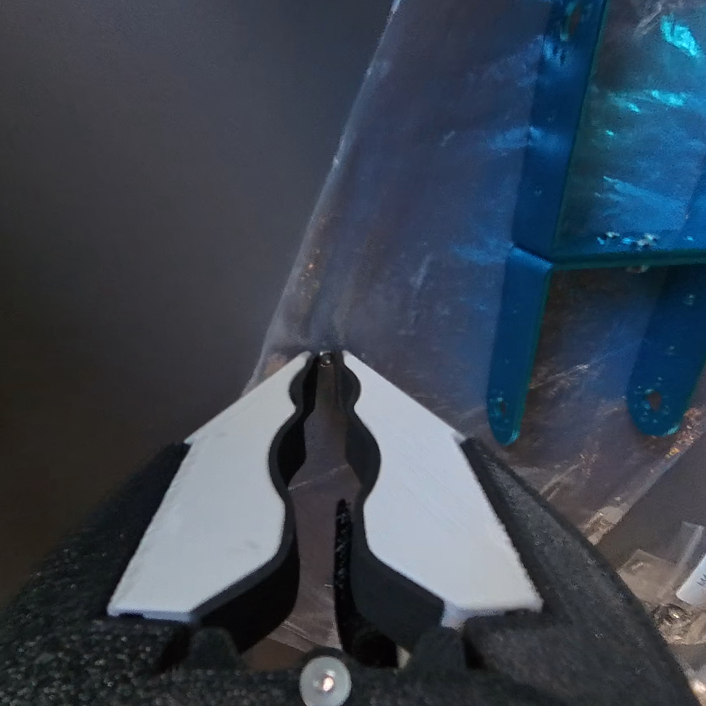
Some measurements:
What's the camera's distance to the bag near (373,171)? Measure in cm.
13.6
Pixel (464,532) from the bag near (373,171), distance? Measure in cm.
10.4
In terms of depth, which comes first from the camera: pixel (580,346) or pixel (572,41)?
pixel (572,41)
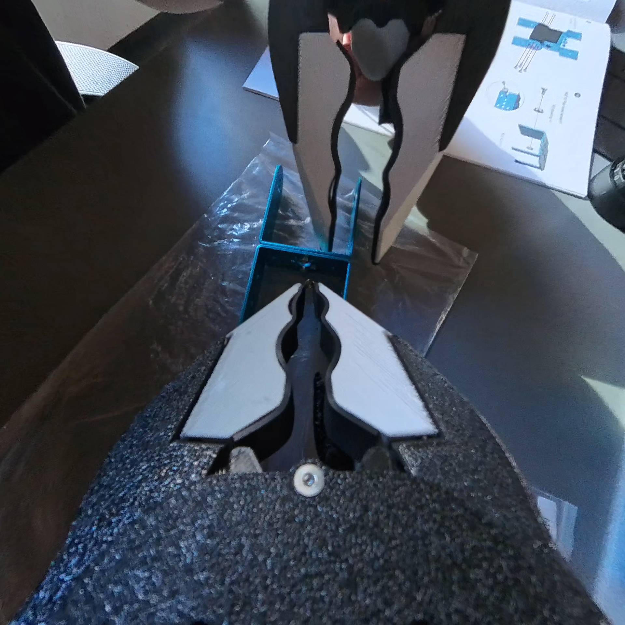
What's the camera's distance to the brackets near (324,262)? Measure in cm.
15.9
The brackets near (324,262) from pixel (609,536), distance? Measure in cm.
21.5
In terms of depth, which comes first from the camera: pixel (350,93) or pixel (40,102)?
pixel (350,93)
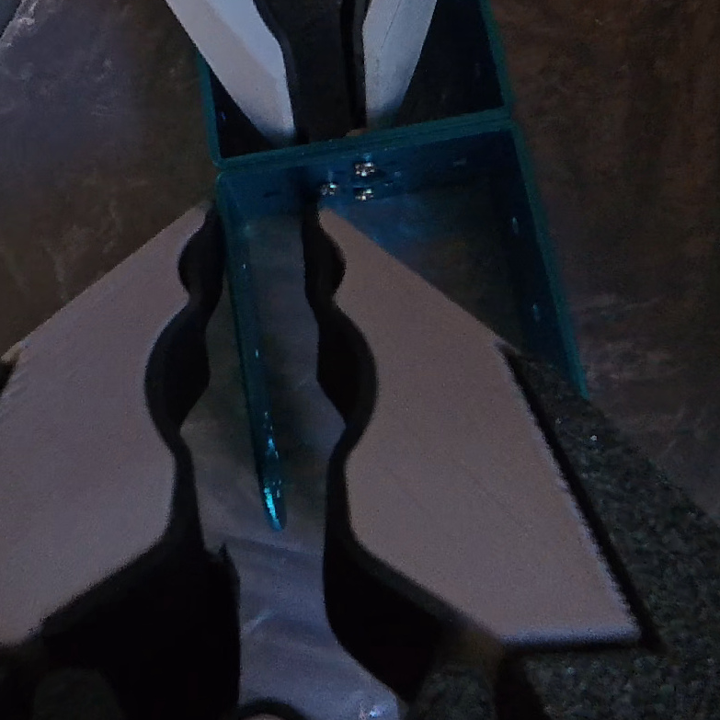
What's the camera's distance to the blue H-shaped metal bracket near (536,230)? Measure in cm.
13.2
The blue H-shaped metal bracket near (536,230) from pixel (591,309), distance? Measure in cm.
2.9
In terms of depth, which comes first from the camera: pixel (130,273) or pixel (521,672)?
pixel (521,672)
